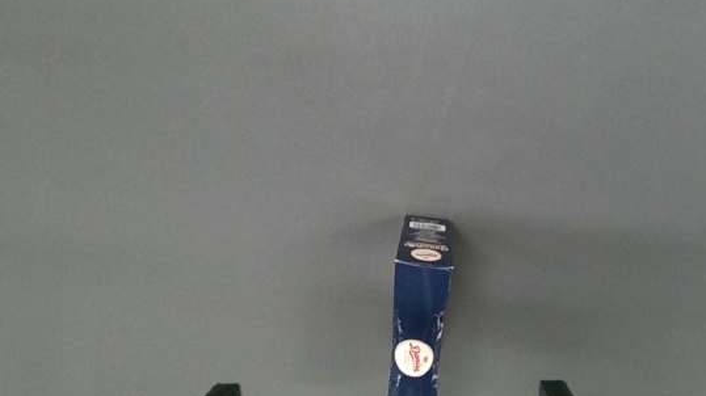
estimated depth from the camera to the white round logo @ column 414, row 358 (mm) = 369
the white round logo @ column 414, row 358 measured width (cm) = 3
